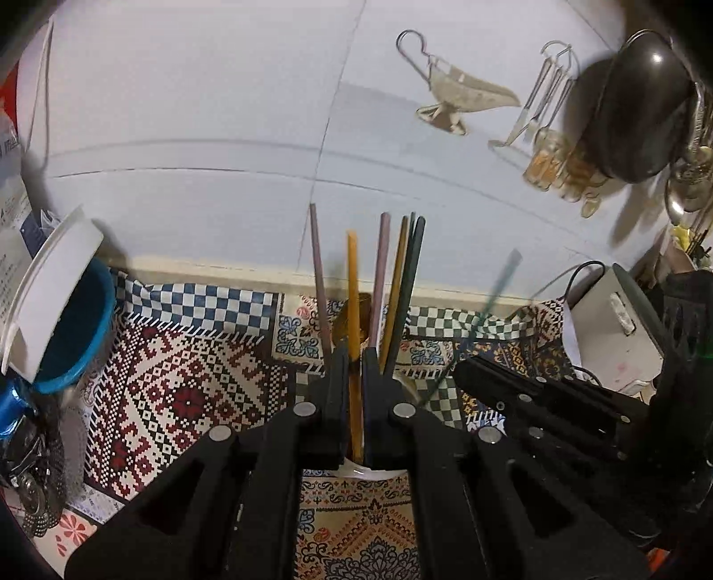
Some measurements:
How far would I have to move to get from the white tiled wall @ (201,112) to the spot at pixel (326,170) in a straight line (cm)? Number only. 13.0
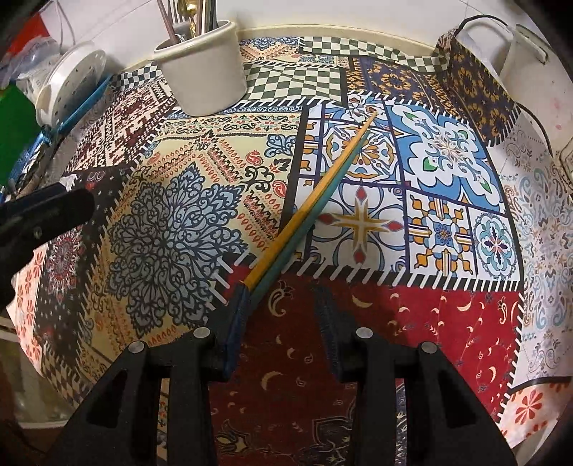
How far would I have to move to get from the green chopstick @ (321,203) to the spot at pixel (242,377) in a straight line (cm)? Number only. 12.5
